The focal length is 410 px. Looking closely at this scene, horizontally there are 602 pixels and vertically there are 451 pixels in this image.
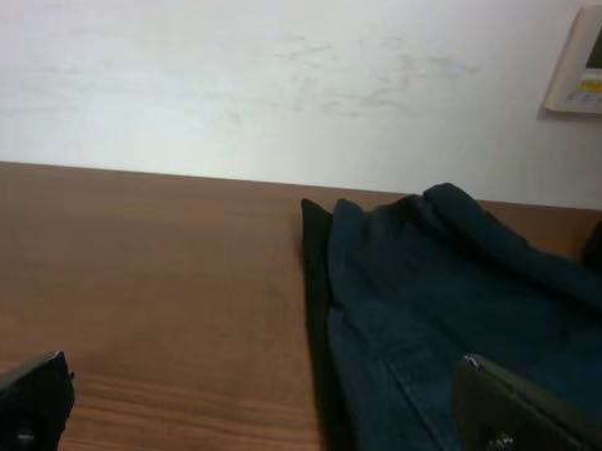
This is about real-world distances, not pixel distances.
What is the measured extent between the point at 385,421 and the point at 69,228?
397mm

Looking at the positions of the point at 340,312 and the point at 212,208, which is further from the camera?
the point at 212,208

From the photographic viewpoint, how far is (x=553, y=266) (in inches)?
16.24

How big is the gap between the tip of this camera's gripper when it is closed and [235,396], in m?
0.216

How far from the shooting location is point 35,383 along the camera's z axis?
0.075m

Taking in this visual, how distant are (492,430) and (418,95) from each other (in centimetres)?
54.2

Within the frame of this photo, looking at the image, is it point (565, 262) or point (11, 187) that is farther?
point (11, 187)

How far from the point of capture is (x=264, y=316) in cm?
36.4

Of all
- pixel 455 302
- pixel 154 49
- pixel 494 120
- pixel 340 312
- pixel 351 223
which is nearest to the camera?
pixel 340 312

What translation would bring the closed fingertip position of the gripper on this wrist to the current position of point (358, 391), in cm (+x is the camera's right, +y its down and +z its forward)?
(4.8, 7.8, 18.6)

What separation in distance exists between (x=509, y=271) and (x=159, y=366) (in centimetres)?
34.5

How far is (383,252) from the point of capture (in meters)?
0.450

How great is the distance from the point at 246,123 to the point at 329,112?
0.118 m

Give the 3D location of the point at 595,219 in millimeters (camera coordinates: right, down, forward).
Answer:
(413, -8, 614)

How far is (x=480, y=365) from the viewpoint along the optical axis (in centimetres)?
8.9

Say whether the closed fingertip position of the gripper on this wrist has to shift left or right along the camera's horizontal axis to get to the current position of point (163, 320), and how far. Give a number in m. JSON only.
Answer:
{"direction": "left", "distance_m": 0.110}

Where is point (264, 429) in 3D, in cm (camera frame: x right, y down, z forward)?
(-2.5, 13.5, 26.9)

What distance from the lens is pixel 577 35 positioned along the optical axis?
1.722ft

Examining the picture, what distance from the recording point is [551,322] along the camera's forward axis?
0.379 meters

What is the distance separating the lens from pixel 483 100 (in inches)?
22.44

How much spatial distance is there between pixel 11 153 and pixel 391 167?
1.933 feet

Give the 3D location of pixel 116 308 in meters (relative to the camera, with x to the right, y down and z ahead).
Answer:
(-0.166, 0.075, 0.350)

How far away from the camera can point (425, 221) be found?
49.7cm

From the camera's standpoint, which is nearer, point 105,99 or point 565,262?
point 565,262

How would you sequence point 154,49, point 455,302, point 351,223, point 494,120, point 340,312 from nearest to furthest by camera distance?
point 340,312 → point 455,302 → point 351,223 → point 154,49 → point 494,120

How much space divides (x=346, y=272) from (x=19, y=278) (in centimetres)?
32.0

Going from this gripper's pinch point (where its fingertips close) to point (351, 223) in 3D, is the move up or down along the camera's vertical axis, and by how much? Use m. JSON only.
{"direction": "up", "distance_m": 0.037}
